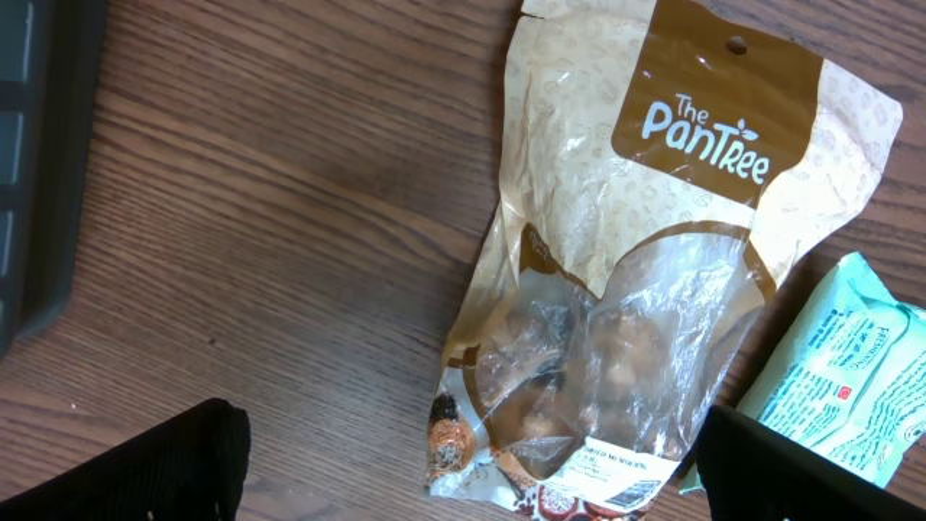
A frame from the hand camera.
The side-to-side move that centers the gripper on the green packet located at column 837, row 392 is 6 inches right.
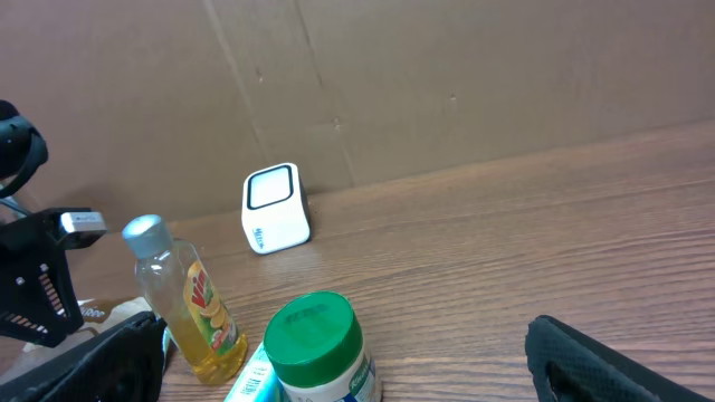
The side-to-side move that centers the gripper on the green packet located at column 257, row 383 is 3 inches left.
